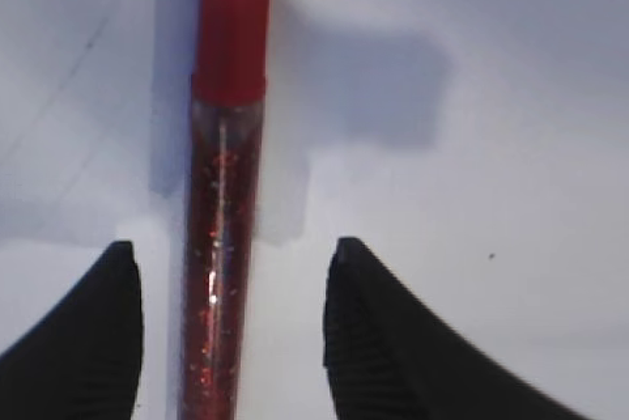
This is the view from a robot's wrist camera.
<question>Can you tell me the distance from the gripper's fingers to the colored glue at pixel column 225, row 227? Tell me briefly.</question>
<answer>About 0.9 centimetres straight-line.</answer>
